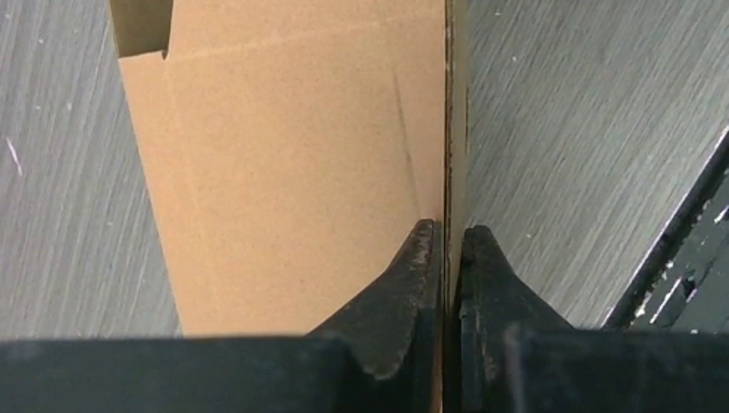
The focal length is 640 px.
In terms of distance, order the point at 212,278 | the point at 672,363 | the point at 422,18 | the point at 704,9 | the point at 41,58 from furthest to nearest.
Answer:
1. the point at 41,58
2. the point at 704,9
3. the point at 212,278
4. the point at 422,18
5. the point at 672,363

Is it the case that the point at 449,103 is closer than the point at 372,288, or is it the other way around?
the point at 372,288

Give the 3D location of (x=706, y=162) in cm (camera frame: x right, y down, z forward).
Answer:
(16.5, -2.1, 28.6)

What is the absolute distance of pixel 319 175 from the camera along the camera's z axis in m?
0.166

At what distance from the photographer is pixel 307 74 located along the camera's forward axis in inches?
6.37

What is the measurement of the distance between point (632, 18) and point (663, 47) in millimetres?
20

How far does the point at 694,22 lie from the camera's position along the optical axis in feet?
0.884

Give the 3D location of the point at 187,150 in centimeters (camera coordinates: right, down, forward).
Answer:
(-4.9, -1.6, 18.7)

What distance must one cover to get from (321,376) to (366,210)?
0.410 feet

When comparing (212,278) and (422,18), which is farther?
(212,278)

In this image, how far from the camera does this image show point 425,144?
151mm

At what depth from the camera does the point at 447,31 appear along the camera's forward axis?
0.143 metres

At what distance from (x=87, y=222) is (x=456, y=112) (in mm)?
361

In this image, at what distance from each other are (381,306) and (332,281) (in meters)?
0.079

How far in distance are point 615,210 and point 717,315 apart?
0.074 m

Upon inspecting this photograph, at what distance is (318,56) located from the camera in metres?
0.159

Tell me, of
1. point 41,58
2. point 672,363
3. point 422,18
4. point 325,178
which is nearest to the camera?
point 672,363

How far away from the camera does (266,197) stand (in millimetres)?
175

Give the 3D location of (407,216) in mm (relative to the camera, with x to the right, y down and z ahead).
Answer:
(11, 2, 157)

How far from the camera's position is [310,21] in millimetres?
160

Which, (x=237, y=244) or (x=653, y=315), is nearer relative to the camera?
(x=237, y=244)

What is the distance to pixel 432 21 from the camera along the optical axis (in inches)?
5.67

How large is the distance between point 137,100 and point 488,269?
0.130 meters
